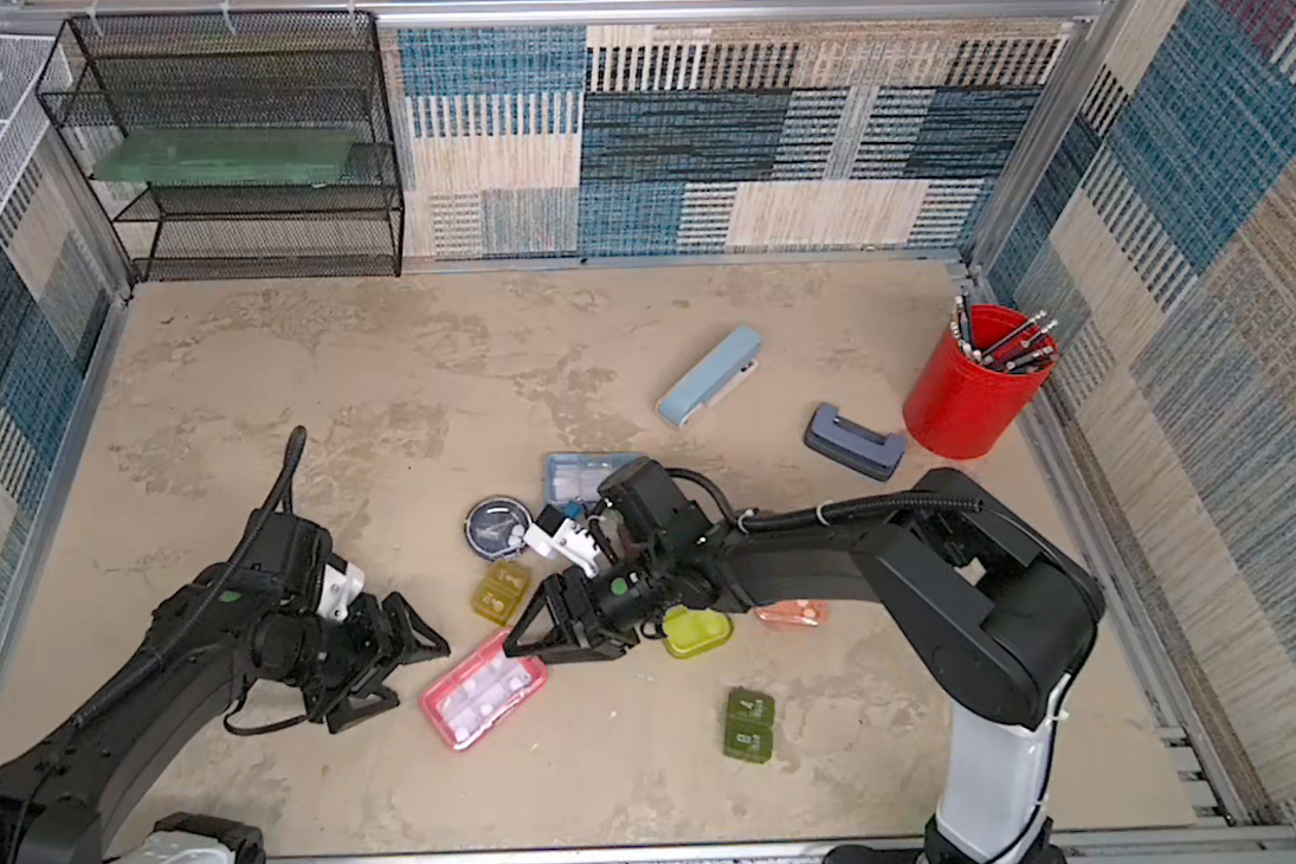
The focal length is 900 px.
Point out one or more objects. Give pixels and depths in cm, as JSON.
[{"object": "small green two-compartment pillbox", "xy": [747, 735], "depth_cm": 81.7}, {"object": "black wire mesh shelf", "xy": [225, 153], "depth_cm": 99.2}, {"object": "red pen cup", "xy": [991, 369], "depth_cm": 91.6}]
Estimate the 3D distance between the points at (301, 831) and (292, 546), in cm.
28.0
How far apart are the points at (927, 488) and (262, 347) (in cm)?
84.3
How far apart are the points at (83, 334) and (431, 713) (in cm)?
70.5
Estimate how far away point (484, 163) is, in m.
1.153
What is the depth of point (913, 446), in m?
1.040
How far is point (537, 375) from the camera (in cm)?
111.5
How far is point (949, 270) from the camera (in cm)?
123.1
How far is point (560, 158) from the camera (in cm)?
115.1
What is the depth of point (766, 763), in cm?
81.7
